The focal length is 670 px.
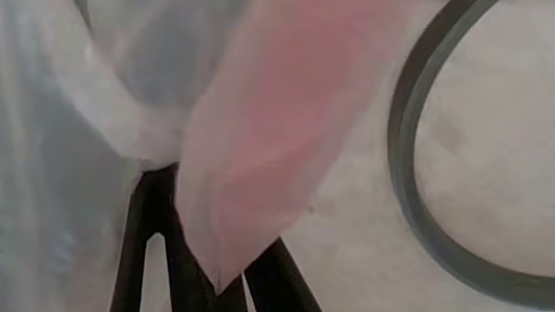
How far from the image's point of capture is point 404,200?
45.2 cm

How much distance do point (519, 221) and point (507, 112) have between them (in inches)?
3.15

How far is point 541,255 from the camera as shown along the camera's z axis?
48.6 cm

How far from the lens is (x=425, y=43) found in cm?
41.0

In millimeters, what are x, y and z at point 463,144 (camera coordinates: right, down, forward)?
(111, -6, 443)

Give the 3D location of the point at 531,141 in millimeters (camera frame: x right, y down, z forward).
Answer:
(150, -7, 445)

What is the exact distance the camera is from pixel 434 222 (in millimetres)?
466

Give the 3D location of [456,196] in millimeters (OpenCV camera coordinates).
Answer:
(112, 27, 461)

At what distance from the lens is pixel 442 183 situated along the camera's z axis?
17.96 inches

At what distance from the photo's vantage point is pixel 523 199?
464 millimetres

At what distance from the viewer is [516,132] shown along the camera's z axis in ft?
1.447

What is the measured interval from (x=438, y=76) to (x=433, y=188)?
0.253ft

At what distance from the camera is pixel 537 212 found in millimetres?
469

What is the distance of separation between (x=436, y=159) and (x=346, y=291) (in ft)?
0.388

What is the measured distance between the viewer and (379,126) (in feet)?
1.435
